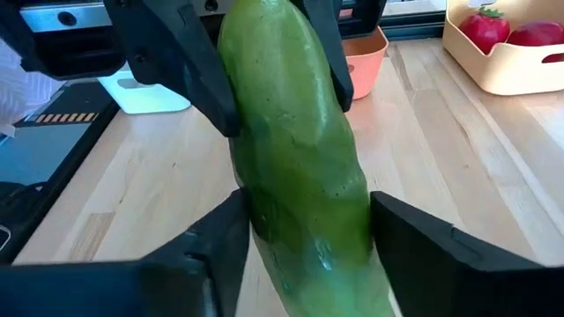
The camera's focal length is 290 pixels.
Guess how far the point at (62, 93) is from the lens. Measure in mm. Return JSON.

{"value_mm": 537}

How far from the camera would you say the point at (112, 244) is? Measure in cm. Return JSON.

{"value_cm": 30.7}

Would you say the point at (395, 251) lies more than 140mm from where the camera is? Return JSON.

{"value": false}

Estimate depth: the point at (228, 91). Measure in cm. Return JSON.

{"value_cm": 9.4}

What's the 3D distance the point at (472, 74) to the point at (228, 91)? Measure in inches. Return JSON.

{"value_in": 18.3}

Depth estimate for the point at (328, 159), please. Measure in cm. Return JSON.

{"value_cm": 9.1}

